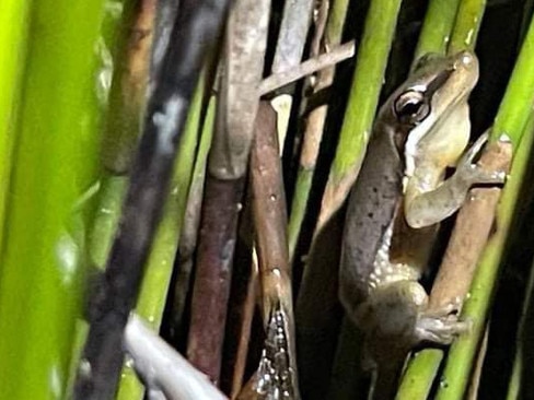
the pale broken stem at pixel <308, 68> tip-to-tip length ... 1.2 centimeters
